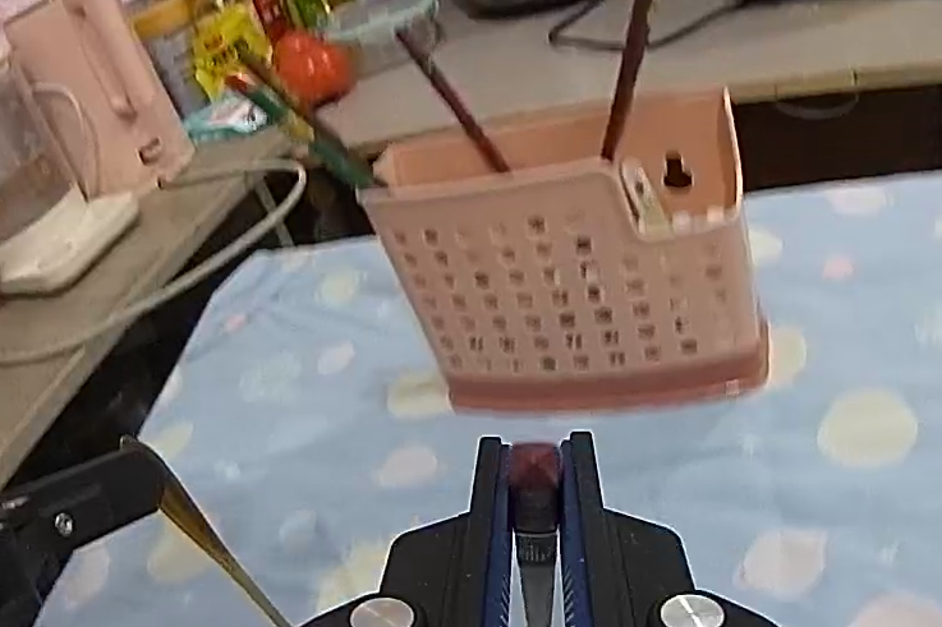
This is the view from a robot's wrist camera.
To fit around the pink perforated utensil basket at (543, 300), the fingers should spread 18.0 cm.
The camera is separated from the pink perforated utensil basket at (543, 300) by 39.7 cm.
